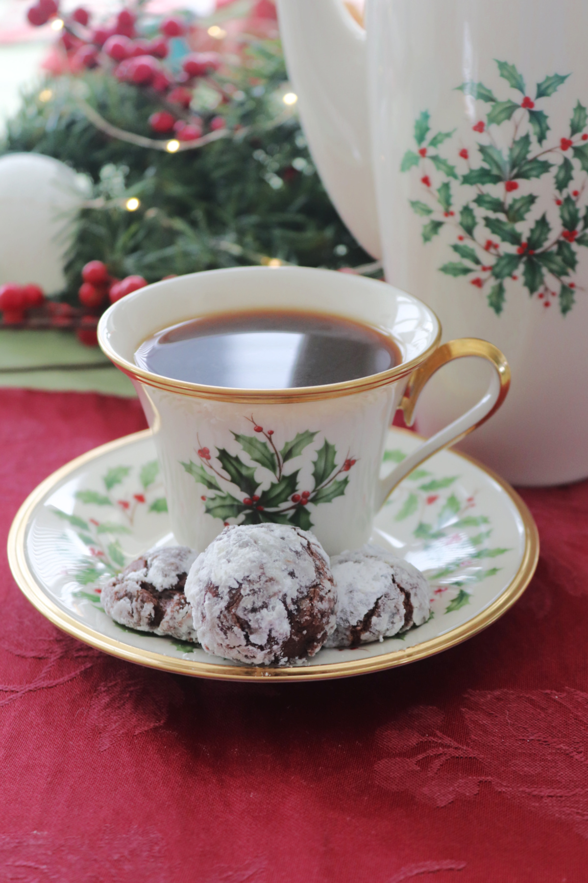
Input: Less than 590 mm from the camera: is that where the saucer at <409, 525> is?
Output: yes
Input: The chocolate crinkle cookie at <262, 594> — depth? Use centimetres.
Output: About 28.2 cm from the camera.
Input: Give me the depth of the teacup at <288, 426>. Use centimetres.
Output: Close to 31.0 cm.
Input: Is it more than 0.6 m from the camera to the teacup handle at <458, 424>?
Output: no
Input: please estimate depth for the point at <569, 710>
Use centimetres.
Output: Close to 30.0 cm.
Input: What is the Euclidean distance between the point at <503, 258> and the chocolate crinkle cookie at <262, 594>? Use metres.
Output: Around 0.144 m.
